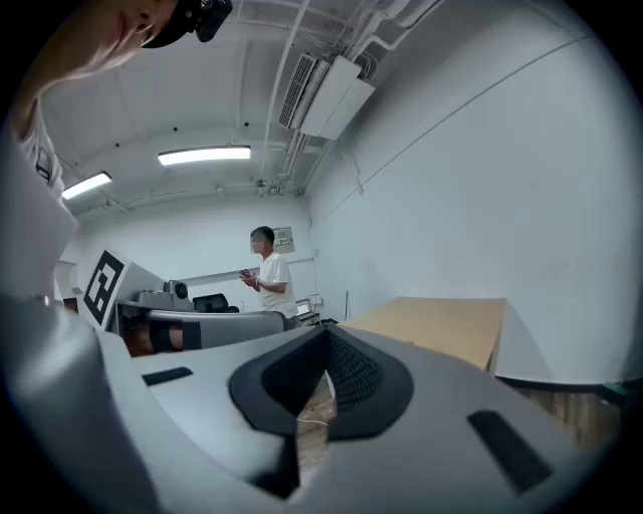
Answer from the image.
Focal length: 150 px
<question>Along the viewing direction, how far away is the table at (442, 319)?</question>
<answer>0.73 metres</answer>
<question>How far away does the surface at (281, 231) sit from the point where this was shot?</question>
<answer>3.06 metres</answer>
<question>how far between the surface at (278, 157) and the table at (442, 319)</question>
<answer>2.97 metres</answer>
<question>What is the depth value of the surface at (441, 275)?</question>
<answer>1.02 metres</answer>
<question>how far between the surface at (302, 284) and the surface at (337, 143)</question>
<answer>2.60 metres</answer>
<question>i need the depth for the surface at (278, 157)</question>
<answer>2.29 metres</answer>
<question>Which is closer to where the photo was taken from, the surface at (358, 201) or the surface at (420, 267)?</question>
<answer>the surface at (420, 267)</answer>
